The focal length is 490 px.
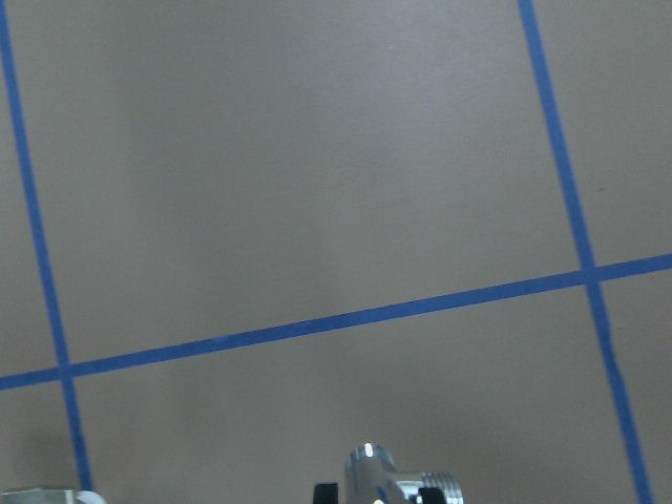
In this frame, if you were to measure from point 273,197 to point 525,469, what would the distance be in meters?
0.249

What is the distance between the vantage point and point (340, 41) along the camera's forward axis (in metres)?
0.351

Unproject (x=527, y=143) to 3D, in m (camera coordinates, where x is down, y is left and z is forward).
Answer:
(-0.073, -0.130, 0.328)

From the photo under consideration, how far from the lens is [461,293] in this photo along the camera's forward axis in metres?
0.329

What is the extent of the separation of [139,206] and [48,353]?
0.433 feet

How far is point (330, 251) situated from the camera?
0.343 m

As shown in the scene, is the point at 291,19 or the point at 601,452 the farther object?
the point at 291,19

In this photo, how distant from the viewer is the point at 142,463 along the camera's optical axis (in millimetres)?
353

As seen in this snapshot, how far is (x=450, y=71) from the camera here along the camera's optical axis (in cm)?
33.8

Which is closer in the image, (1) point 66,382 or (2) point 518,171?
(2) point 518,171

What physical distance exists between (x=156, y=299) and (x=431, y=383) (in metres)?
0.205

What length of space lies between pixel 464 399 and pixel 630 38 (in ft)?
0.868

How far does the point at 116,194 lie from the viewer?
0.369 metres

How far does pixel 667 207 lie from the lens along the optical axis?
0.312 meters

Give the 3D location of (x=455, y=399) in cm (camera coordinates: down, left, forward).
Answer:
(9.9, -8.0, 32.5)

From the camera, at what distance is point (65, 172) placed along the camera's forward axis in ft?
1.233

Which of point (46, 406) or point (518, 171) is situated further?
point (46, 406)

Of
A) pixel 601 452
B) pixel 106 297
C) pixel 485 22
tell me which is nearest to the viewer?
pixel 601 452

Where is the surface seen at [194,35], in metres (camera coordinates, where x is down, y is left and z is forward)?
(-0.164, 0.106, 0.368)

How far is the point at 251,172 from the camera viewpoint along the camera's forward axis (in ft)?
1.162

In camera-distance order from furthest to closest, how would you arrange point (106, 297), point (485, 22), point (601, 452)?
point (106, 297) → point (485, 22) → point (601, 452)

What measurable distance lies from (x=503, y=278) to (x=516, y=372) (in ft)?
0.203

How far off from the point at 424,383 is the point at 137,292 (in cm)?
21.8
